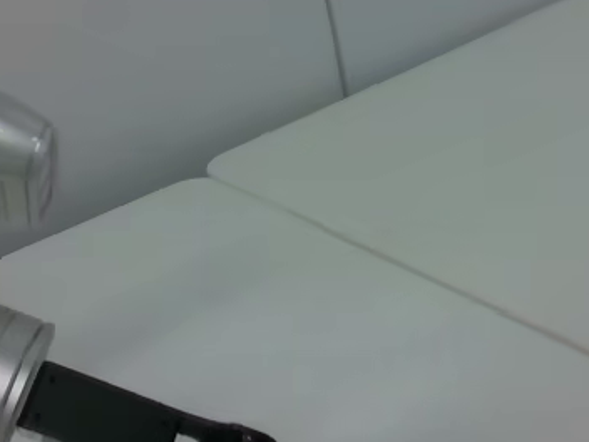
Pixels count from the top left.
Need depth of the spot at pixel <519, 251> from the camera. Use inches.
25.2 in.
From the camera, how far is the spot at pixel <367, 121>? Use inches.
35.2 in.
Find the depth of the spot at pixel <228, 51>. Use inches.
35.9 in.
